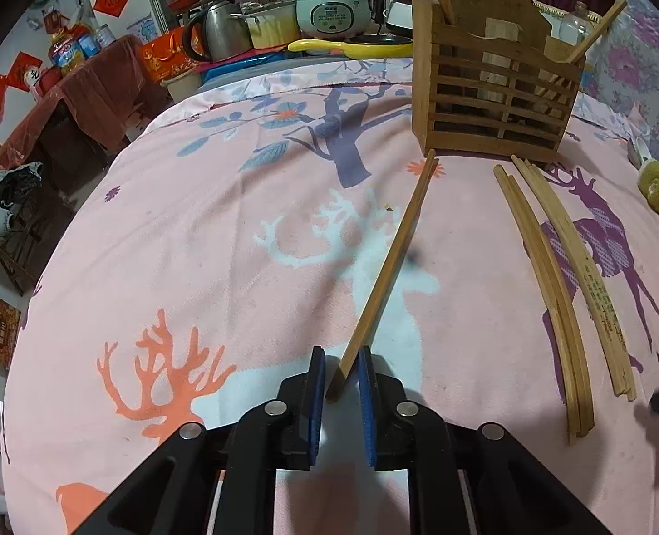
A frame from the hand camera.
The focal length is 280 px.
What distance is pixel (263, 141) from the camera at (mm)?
244 mm

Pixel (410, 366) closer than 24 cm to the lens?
yes

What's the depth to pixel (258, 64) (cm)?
56.8 cm

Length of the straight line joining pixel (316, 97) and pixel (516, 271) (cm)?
30.2 cm

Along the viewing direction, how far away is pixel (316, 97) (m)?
0.306 m

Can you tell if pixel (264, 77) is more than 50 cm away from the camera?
no

